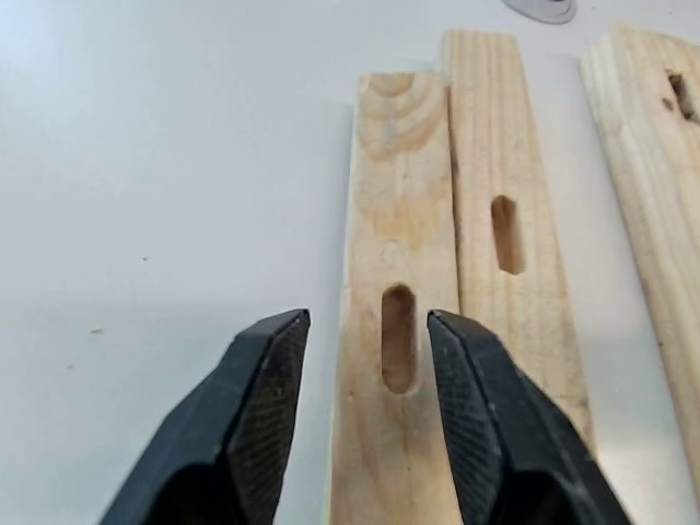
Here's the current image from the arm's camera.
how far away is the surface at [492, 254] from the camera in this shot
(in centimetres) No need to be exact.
The camera is 13 centimetres from the surface at [492, 254].

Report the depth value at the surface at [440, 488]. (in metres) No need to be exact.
About 0.10 metres.

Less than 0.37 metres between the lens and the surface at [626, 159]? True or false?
True.

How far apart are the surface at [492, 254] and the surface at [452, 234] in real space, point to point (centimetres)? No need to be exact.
Close to 2 centimetres.

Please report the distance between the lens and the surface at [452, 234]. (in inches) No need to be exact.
Looks like 5 inches.

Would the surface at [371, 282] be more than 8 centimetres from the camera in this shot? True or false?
True.

